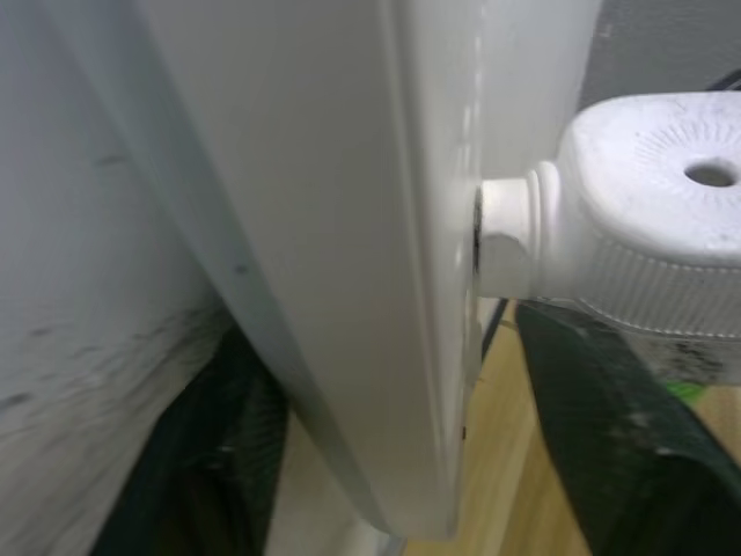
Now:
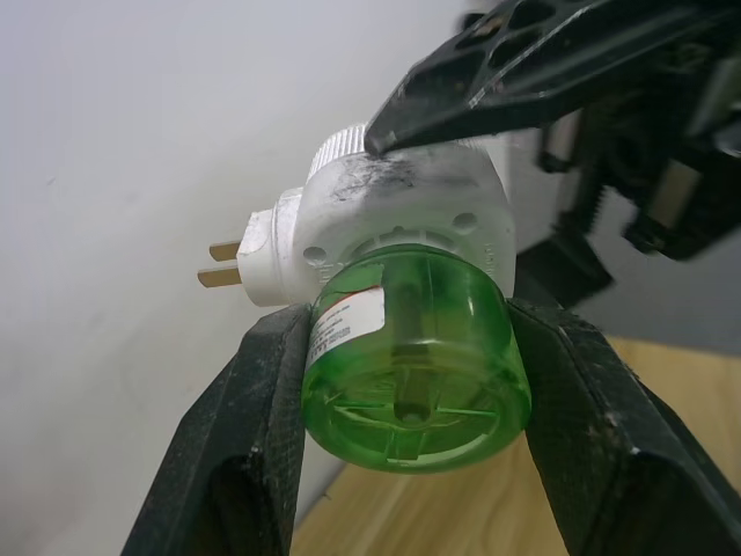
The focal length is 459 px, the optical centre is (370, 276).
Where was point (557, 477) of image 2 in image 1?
on the gripper
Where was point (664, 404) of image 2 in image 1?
on the gripper
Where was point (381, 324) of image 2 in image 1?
out of view
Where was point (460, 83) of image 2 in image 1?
out of view
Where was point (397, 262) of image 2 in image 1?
out of view
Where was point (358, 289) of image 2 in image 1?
out of view
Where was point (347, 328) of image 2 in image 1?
out of view
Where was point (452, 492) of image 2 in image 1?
hidden
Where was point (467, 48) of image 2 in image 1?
out of view
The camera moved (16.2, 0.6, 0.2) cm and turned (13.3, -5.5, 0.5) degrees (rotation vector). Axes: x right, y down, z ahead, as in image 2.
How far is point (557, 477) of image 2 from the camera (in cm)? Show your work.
Match in image 1: it moves with the camera, so can't triangulate
Depth ≈ 7.1 cm
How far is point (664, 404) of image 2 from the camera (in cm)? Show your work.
Match in image 1: it moves with the camera, so can't triangulate
Depth ≈ 6.1 cm
